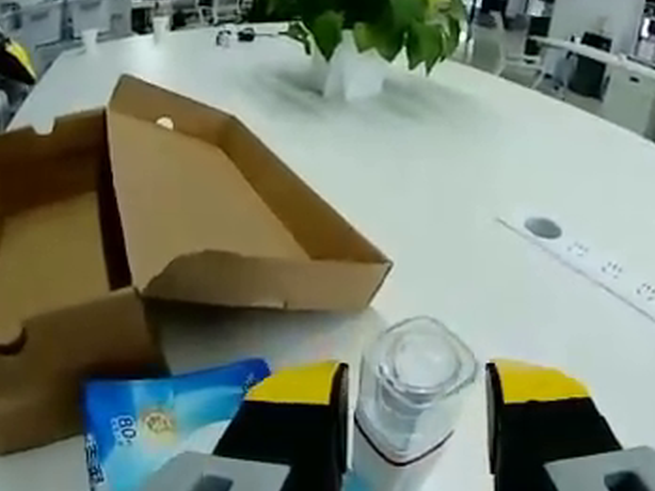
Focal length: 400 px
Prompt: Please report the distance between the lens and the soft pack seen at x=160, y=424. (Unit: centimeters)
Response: 15.7

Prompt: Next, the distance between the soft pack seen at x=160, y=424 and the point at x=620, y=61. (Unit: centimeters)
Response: 348.0

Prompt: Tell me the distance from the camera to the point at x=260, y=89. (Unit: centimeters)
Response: 70.2

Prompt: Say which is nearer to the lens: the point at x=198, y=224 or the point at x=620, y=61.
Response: point at x=198, y=224

